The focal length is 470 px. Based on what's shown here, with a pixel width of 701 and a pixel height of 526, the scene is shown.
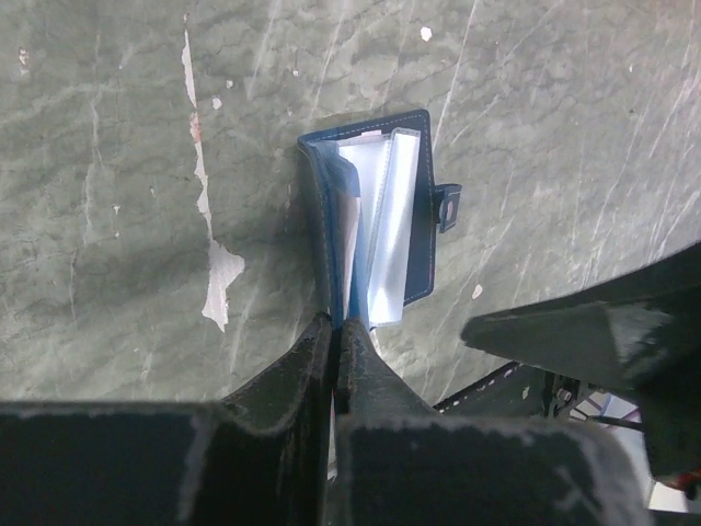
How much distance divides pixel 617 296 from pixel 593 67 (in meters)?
0.231

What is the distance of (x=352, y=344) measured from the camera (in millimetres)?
112

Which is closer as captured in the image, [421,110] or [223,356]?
[223,356]

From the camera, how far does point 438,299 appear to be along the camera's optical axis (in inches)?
11.24

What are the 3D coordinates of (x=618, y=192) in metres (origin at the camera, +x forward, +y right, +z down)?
(0.397, 0.229, -0.060)

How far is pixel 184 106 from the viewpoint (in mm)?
169

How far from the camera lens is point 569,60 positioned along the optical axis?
0.995ft

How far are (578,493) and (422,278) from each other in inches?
9.17

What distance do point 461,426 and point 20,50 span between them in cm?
16.5

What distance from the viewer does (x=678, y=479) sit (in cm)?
16.1

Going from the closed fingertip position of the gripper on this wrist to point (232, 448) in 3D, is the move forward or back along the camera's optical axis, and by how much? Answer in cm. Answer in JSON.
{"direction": "back", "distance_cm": 11.2}

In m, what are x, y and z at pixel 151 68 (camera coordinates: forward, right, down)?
(0.160, -0.067, -0.065)

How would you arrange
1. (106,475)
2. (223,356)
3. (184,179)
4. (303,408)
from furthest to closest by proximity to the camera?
1. (223,356)
2. (184,179)
3. (303,408)
4. (106,475)

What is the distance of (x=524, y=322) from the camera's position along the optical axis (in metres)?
0.174

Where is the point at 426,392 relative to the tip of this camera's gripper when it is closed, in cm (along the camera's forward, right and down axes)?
(15.6, 5.2, 6.6)

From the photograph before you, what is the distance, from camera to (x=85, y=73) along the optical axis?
149 mm

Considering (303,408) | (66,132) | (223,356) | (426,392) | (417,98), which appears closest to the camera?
(303,408)

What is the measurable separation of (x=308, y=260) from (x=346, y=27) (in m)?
0.102

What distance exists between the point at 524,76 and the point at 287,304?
19.6 centimetres

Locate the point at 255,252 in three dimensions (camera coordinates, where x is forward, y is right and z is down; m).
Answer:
(0.202, -0.040, -0.004)

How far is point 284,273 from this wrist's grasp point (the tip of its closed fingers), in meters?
0.071

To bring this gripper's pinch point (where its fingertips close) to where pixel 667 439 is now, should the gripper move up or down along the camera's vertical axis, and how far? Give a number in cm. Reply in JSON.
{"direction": "down", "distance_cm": 4.6}

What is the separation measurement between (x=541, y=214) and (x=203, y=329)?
0.810 feet

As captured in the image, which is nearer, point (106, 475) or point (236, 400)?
point (106, 475)

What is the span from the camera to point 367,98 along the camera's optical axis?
0.216 metres

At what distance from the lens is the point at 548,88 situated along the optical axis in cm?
29.7

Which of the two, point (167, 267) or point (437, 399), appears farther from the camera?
point (437, 399)
